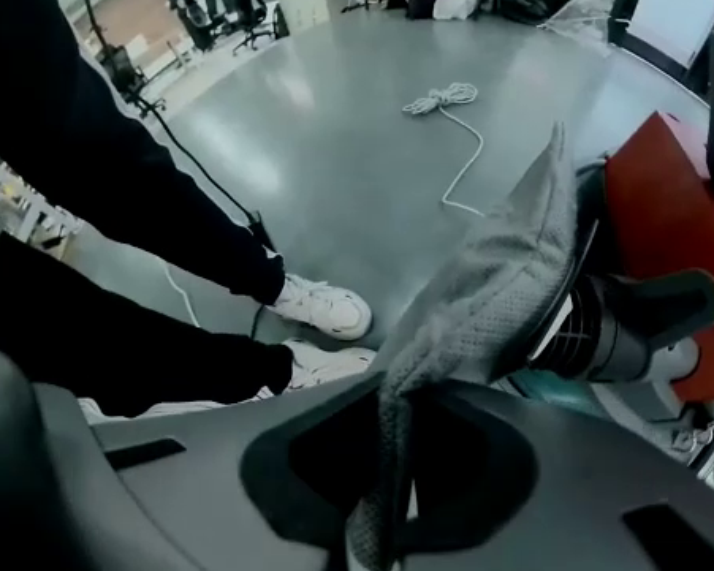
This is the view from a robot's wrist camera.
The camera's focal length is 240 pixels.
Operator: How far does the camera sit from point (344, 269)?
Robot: 54.1 cm
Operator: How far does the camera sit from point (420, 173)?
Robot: 56.5 cm
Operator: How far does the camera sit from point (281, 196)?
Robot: 66.6 cm
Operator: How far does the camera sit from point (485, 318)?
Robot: 8.9 cm
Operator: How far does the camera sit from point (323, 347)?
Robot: 49.7 cm
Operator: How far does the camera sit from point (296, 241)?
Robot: 60.0 cm
